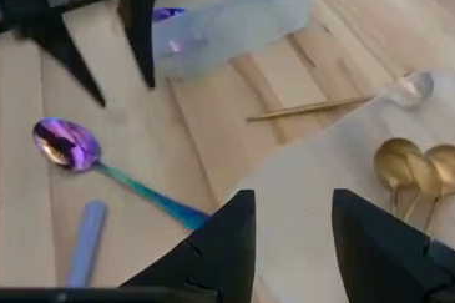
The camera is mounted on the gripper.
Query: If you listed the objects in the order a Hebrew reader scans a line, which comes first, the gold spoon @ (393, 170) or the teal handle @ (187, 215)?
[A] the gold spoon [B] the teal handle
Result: A
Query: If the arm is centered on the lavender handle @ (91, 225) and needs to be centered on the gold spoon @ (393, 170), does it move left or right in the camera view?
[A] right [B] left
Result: A
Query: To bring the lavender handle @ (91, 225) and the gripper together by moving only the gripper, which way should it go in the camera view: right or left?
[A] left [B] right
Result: A
